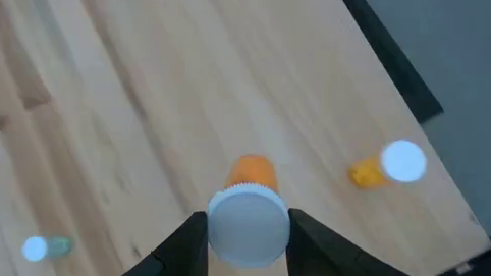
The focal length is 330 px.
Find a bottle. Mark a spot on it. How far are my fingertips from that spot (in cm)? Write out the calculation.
Where the fingertips would meet: pixel (244, 225), depth: about 10.9 cm
Bottle: pixel (248, 224), depth: about 10.2 cm
Forward = object depth - fingertip depth = 10.2 - 10.9 = -0.7 cm
Right of the fingertips: about 0.1 cm
Down from the fingertips: about -0.1 cm
Straight-line distance = sqrt(forward^2 + right^2 + down^2) = sqrt((-0.7)^2 + 0.1^2 + (-0.1)^2) = 0.7 cm
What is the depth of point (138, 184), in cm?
41.6
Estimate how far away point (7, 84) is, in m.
0.446
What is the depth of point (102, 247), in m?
0.405
